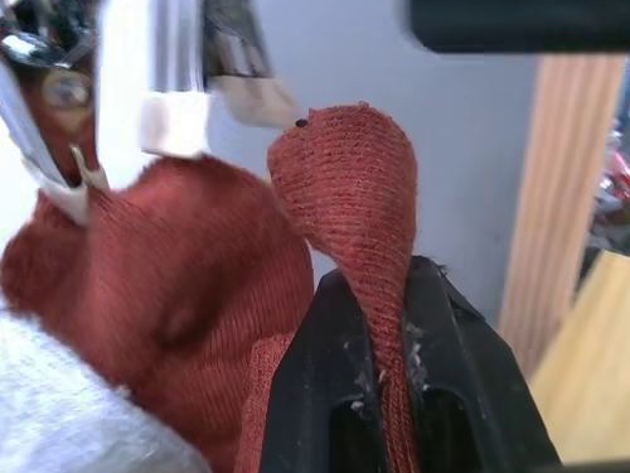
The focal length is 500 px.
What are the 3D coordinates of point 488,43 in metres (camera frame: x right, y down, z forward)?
(0.028, -0.031, 0.079)

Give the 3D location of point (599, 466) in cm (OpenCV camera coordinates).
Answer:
(2.9, 2.4, 4.9)

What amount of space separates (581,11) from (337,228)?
48mm

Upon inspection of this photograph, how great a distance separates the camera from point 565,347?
305 millimetres

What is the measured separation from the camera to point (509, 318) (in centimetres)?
34.8

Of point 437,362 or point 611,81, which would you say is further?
point 611,81

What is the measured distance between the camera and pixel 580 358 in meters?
0.30

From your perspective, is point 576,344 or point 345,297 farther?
point 576,344

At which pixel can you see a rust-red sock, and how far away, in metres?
(355, 217), 0.078 metres

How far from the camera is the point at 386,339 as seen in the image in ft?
0.23

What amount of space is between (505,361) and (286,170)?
0.05 metres

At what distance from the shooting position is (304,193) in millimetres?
86

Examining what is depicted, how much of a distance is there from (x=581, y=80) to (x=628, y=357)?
17.2cm

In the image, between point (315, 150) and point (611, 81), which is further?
point (611, 81)

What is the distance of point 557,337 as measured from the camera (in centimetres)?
31.4

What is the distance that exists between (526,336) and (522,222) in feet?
0.28

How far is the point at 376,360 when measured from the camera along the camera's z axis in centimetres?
6.8

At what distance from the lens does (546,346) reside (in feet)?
1.10
